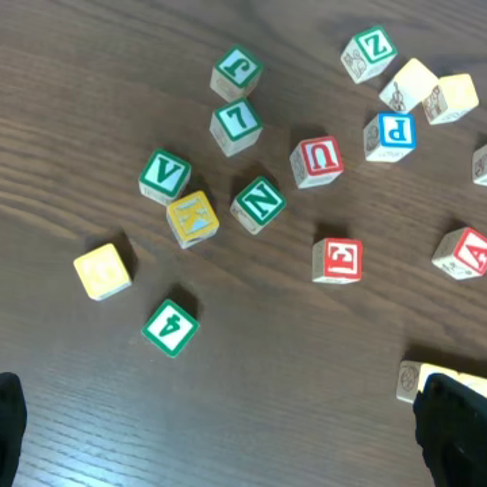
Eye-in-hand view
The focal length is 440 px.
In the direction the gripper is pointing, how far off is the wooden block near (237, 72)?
Approx. 303 millimeters.
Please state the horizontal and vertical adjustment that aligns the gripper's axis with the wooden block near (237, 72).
15 millimeters to the right, 41 millimeters up.
